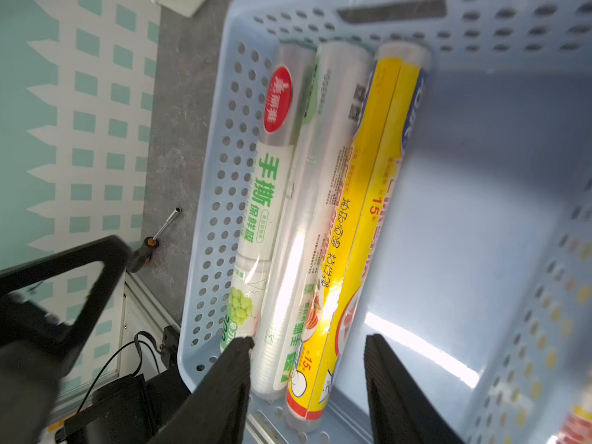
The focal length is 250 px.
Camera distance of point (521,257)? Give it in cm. Approximately 15.4 cm.
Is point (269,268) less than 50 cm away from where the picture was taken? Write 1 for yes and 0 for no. 1
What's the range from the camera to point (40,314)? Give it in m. I'd say 0.147 m.
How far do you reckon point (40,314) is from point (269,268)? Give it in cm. My estimate is 15.9 cm.
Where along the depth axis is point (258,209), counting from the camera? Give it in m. 0.240 m.
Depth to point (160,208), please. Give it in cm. That's 47.6 cm.
